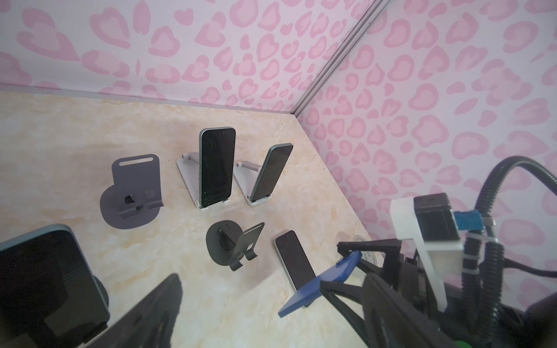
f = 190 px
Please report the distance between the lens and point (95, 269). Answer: 10.7 inches
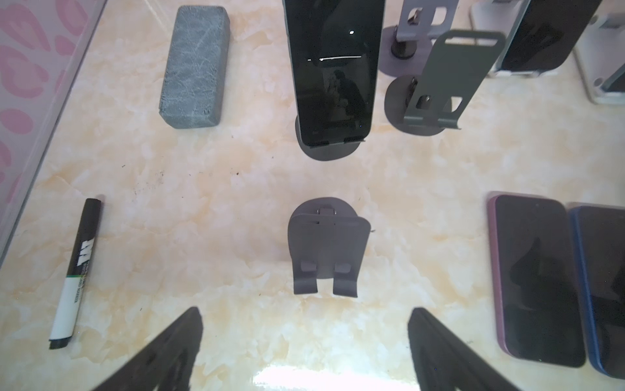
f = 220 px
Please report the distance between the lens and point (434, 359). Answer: 3.1 inches
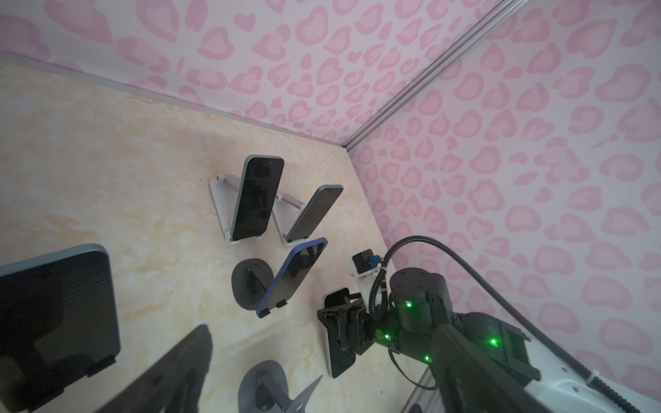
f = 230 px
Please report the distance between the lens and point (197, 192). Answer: 16.2 inches
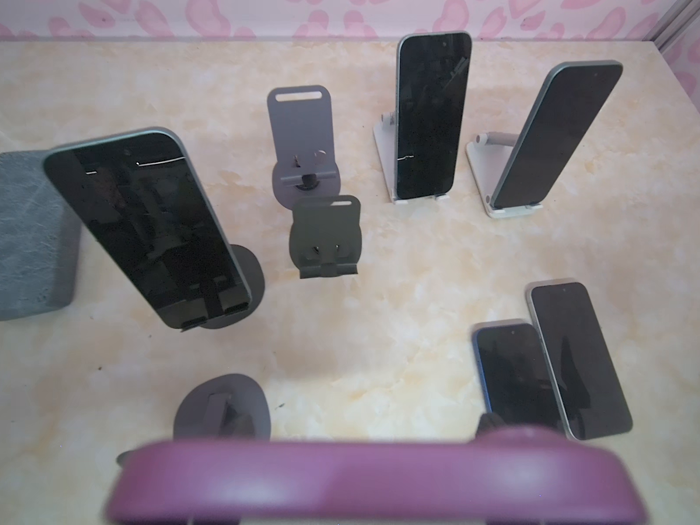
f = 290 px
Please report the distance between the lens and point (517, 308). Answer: 12.7 inches
